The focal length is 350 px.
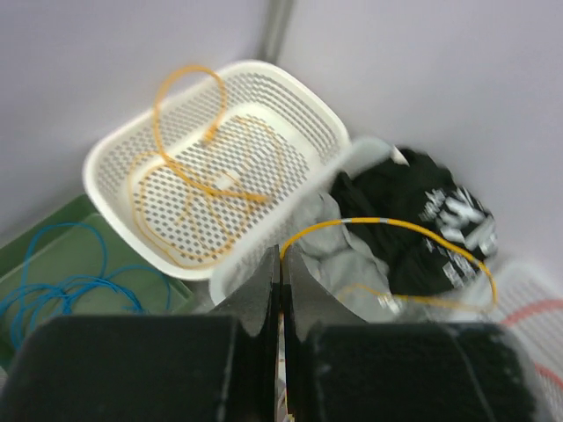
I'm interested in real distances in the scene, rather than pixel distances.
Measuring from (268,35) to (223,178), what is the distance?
0.237 meters

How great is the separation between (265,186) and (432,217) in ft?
0.845

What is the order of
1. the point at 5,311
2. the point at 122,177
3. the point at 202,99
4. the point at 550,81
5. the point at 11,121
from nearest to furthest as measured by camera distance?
the point at 11,121 → the point at 550,81 → the point at 5,311 → the point at 122,177 → the point at 202,99

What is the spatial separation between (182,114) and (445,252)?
0.420 m

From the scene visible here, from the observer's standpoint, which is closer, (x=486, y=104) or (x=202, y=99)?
(x=486, y=104)

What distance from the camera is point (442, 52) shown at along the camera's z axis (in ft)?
1.329

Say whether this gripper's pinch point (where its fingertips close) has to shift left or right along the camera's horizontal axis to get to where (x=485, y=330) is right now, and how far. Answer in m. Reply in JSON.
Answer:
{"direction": "right", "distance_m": 0.021}

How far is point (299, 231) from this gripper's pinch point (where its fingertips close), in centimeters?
28.3

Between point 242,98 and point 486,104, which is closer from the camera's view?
point 486,104

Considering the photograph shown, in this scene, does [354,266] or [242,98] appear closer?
[354,266]

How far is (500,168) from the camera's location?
1.463 ft

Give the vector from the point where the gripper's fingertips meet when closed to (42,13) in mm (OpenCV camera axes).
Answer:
(-199, -182, 132)

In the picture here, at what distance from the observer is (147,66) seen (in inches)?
16.32

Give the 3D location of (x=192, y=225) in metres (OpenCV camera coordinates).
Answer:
(-0.139, 0.020, 0.508)

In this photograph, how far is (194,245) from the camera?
0.499 meters

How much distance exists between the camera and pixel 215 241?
50.5cm

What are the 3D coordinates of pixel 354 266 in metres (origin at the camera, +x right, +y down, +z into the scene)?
(0.090, 0.072, 0.454)

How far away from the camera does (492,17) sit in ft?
1.150

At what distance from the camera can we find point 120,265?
1.517 ft

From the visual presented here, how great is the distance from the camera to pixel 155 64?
0.421 m

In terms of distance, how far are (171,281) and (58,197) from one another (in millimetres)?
190

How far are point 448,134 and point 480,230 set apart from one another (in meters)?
0.137

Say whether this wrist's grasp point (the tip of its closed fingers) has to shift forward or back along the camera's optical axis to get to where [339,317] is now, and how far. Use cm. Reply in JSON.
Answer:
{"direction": "back", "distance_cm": 7.3}

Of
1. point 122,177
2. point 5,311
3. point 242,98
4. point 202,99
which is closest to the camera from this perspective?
point 5,311

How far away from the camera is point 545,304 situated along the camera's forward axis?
20.04 inches

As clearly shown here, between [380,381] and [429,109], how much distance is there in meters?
0.493

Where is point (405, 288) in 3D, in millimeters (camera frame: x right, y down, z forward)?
(150, 96, 432)
